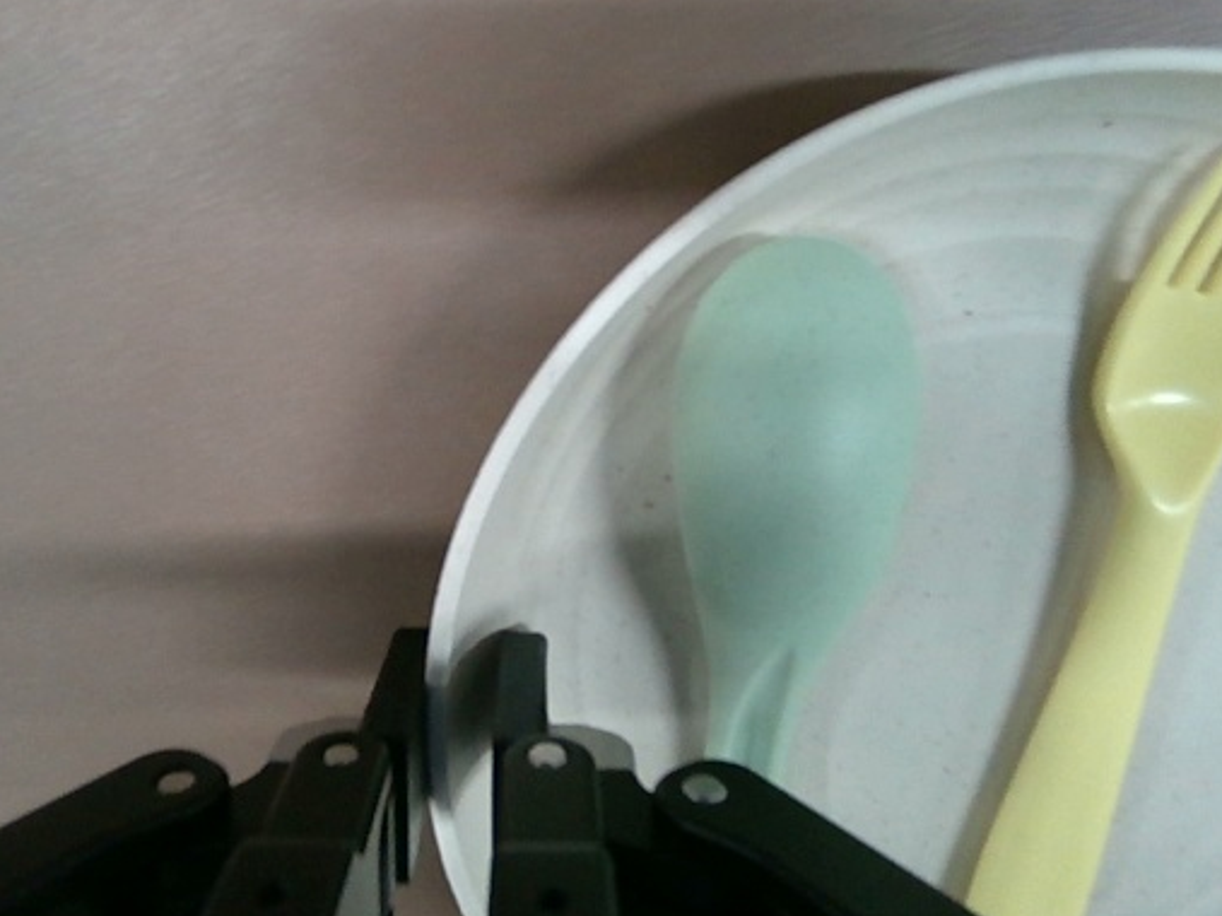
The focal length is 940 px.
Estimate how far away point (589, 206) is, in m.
0.148
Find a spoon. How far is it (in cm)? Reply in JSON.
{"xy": [799, 365], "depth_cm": 14.6}
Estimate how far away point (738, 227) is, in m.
0.138
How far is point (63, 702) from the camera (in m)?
0.170
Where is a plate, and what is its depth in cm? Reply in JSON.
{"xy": [1008, 189], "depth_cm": 14.1}
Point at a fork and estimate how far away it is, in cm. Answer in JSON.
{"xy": [1189, 333], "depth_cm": 14.7}
